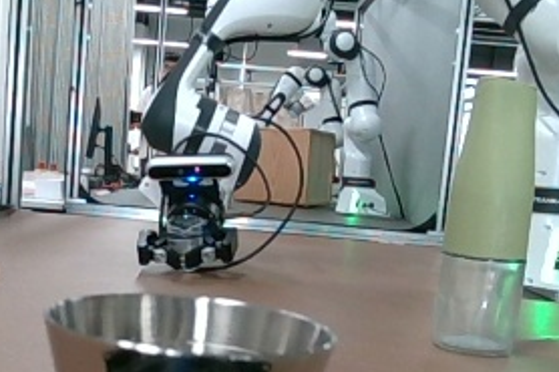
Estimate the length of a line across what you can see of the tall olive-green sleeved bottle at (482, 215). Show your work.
Physical span ≈ 6.5 cm
Opposite edges: (449, 211), (529, 221)
Apparent span = √((529 - 449)² + (221 - 211)²) = 81 px
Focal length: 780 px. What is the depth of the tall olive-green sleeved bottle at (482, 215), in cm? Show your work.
Depth = focal length × physical span / apparent span = 780 × 6.5 / 81 = 62.6 cm
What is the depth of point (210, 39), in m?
1.10
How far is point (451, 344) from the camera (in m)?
0.68
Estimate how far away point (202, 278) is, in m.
1.00
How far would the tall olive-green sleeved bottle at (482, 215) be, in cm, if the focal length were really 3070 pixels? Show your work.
Depth = focal length × physical span / apparent span = 3070 × 6.5 / 81 = 246.4 cm
